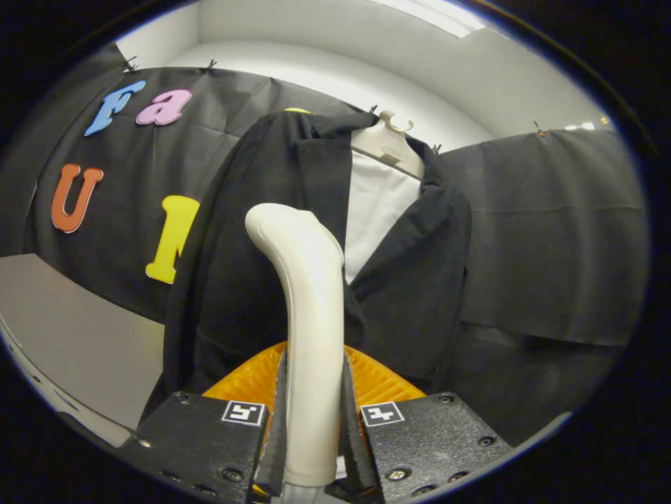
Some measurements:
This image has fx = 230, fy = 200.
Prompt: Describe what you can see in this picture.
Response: A gripper holds a curved white handle-like object in front of a black jacket on a hanger, with a black backdrop behind it decorated with colorful letters.

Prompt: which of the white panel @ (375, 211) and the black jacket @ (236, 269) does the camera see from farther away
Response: The white panel.

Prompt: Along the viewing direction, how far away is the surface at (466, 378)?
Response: 0.454 m.

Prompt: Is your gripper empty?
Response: No, it's holding something.

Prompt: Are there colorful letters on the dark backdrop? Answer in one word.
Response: Yes

